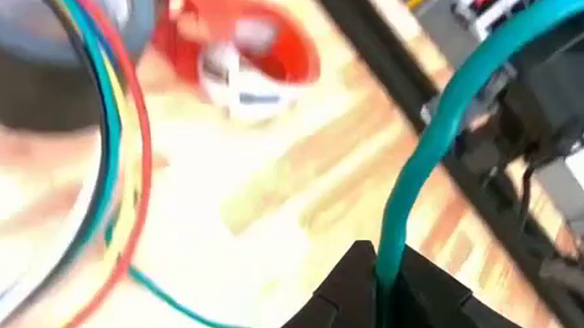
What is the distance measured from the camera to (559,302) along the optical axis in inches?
18.08

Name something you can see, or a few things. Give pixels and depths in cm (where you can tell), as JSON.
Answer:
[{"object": "grey tape roll", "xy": [22, 37], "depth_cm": 21.3}, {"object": "red tape ring", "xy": [238, 53]}, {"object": "green cord", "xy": [393, 255]}]

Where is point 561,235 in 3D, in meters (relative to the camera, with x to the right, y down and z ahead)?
(0.375, 0.099, 0.555)

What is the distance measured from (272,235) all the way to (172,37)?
0.176m

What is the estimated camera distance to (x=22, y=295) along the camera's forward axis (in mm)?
212

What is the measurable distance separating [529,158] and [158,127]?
1.169 ft

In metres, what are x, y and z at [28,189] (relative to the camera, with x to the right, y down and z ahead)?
(-0.149, 0.015, 0.253)

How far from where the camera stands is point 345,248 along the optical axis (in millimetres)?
352

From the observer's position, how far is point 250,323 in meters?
0.280

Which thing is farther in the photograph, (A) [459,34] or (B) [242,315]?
(A) [459,34]

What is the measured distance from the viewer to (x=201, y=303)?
27.0 cm

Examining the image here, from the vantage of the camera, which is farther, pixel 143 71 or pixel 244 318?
pixel 143 71

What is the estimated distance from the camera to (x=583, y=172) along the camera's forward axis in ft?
8.824

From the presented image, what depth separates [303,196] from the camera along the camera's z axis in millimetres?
356

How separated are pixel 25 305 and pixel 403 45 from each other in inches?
18.46

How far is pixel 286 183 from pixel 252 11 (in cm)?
13.9

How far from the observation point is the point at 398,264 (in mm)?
83

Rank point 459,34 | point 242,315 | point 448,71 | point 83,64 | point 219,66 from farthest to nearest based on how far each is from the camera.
point 459,34 → point 448,71 → point 219,66 → point 242,315 → point 83,64
